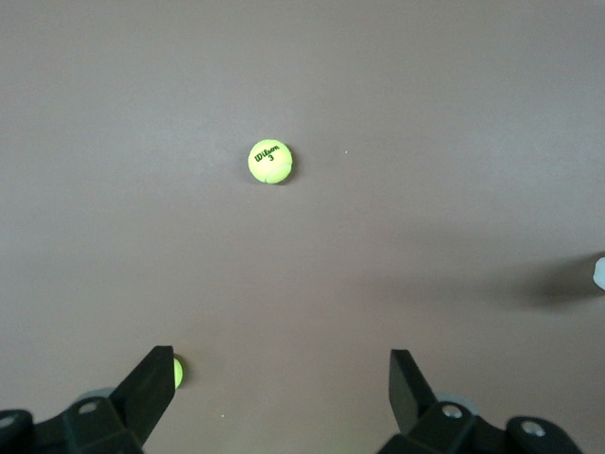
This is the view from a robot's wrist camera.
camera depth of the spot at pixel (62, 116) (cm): 62.3
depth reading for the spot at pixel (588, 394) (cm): 62.8
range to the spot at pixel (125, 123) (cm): 61.8
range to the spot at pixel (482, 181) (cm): 59.5
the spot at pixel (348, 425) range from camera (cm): 66.3
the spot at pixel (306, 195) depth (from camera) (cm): 61.5
